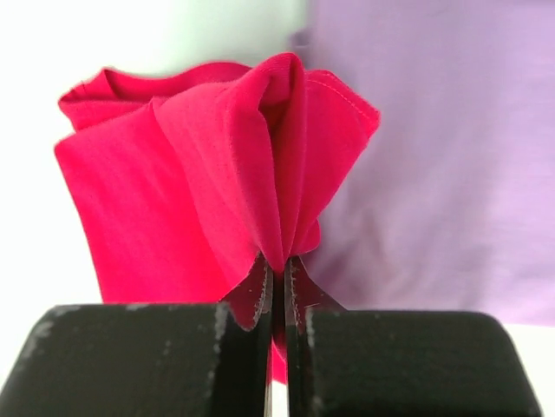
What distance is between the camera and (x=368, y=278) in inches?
10.81

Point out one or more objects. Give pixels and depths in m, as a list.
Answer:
- lavender t-shirt (434, 174): 0.254 m
- red t-shirt (174, 192): 0.269 m

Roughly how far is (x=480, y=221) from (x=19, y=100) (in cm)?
38.4

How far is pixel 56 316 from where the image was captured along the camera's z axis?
3.8 centimetres

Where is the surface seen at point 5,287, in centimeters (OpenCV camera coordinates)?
(-25.6, 7.1, 31.1)

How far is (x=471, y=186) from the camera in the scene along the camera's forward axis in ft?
0.836

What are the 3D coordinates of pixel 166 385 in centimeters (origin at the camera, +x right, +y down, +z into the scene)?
(-1.1, 1.7, 3.3)

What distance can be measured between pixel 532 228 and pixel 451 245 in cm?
6.2

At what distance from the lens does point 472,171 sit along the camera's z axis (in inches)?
9.90

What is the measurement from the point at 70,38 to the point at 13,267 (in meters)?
0.207

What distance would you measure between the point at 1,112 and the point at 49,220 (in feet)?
0.315

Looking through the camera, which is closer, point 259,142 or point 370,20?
point 259,142

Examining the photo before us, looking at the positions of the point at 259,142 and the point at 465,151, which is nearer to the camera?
the point at 259,142

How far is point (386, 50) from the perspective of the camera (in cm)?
22.3

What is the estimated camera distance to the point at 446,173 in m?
0.253

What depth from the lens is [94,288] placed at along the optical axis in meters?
0.297

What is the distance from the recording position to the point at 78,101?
0.264m
